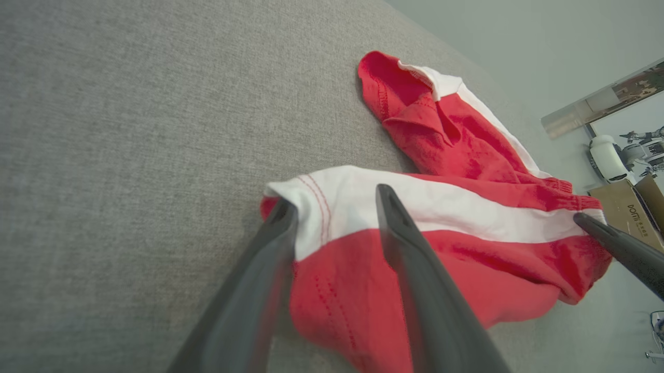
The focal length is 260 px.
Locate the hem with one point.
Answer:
(316, 191)

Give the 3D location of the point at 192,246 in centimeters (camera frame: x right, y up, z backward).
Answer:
(-5.7, -2.8, -10.1)

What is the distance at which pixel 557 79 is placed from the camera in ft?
2.840

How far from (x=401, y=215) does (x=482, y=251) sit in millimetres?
111

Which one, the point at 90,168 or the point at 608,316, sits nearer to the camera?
the point at 90,168

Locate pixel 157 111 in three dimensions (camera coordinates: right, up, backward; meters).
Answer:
(-0.078, 0.030, -0.111)

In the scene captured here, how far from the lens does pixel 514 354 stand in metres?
0.199

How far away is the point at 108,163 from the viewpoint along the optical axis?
0.311 ft

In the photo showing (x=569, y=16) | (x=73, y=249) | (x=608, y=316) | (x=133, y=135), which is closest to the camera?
(x=73, y=249)

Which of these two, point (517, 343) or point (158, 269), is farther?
point (517, 343)

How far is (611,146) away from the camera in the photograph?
2529 mm

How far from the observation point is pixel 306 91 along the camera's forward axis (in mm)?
162

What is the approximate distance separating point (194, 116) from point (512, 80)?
3.530 feet

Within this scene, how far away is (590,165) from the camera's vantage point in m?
2.655

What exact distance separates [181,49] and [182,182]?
7.2cm

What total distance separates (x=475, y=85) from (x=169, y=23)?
370mm

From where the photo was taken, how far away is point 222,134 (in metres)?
0.123

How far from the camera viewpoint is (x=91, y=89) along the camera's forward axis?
0.100m
